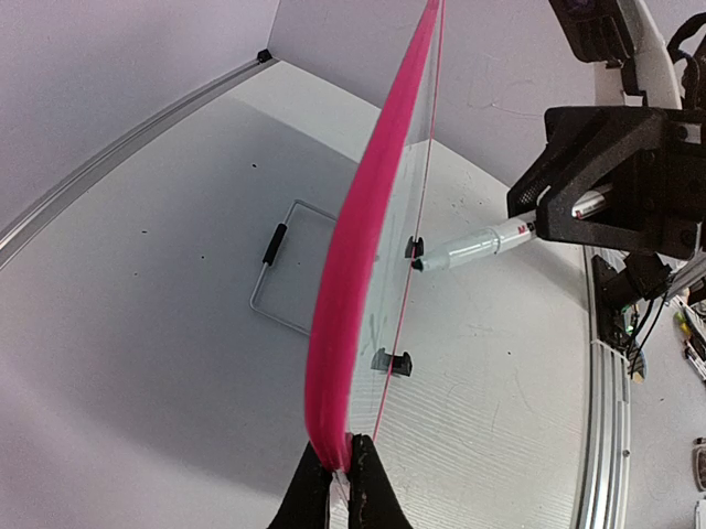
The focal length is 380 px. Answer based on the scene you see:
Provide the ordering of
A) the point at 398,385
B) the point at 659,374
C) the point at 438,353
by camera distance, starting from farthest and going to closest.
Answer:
the point at 659,374 → the point at 438,353 → the point at 398,385

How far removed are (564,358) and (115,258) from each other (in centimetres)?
57.7

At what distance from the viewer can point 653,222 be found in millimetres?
130

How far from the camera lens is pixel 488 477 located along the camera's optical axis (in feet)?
1.071

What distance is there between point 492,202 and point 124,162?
0.570m

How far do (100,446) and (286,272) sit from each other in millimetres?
251

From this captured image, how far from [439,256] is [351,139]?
0.498m

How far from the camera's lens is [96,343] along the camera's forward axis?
281 millimetres

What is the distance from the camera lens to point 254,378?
319 millimetres

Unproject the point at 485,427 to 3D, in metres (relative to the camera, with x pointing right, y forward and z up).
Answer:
(0.155, 0.362, -0.184)

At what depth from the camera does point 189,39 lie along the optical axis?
46.5 centimetres

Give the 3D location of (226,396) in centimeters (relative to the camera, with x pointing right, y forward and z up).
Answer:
(-10.2, 30.1, -12.0)

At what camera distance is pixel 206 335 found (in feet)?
1.071

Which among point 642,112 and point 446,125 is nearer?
point 642,112

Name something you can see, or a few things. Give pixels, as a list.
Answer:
- wire stand (275, 244)

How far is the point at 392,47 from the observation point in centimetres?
60.7

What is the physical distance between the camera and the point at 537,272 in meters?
0.544

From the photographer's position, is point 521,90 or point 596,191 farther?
point 521,90
